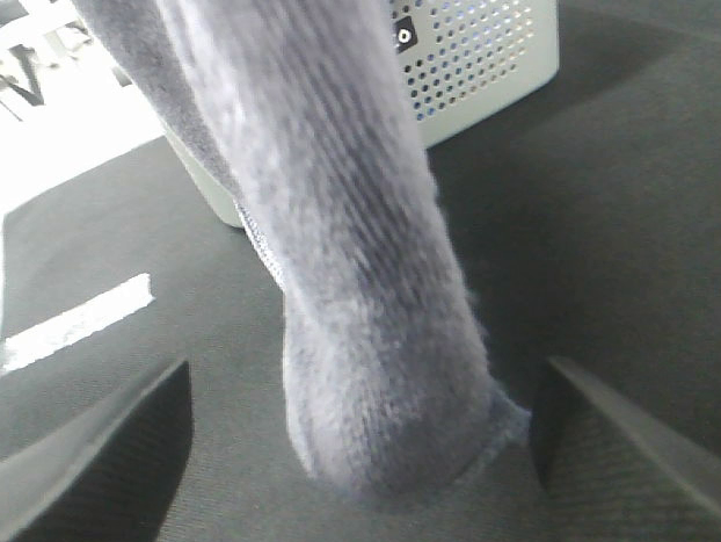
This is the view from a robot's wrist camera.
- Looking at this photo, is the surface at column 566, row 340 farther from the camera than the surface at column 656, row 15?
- No
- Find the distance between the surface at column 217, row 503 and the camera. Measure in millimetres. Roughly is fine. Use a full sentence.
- The estimated depth of the surface at column 217, row 503 from the camera is 287 mm.
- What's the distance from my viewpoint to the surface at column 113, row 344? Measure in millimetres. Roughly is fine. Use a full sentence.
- The distance between the lens and the surface at column 113, row 344 is 406 mm.
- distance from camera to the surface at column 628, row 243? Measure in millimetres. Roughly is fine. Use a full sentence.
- From the viewpoint of this photo, the surface at column 628, row 243 is 317 mm away.
